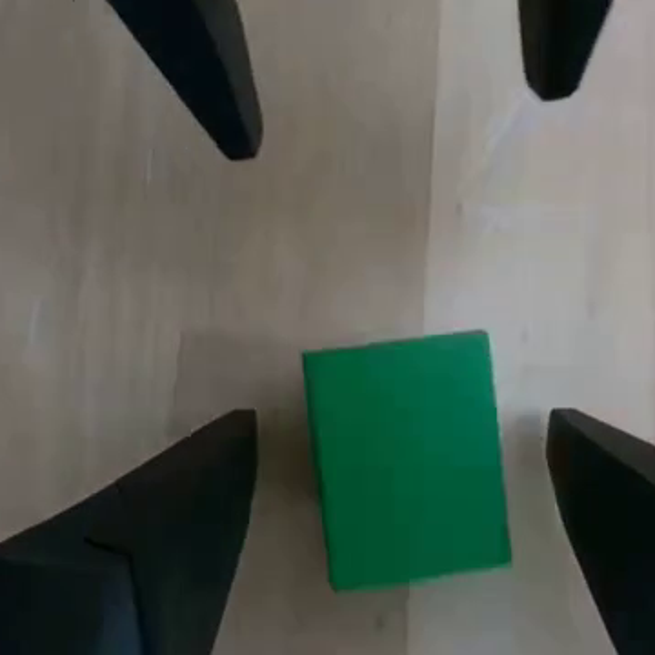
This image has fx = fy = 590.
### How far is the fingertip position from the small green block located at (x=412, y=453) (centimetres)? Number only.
1.9

